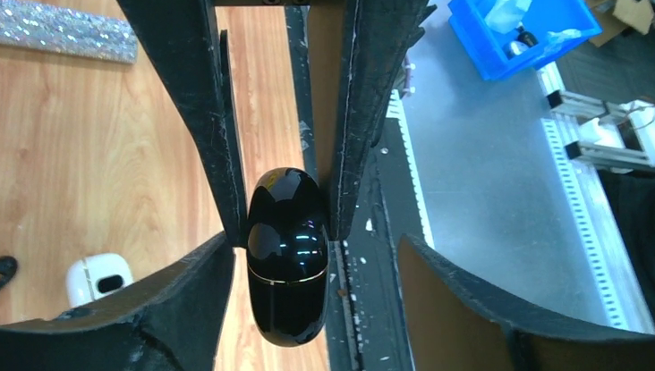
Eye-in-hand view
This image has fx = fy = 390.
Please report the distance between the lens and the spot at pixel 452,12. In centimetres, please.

70.8

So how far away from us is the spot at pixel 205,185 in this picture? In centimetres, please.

38.0

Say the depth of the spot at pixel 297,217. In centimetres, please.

10.2

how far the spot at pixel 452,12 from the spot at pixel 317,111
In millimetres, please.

697

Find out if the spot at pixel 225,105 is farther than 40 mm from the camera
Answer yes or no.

Yes

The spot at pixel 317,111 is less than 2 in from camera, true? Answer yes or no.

No

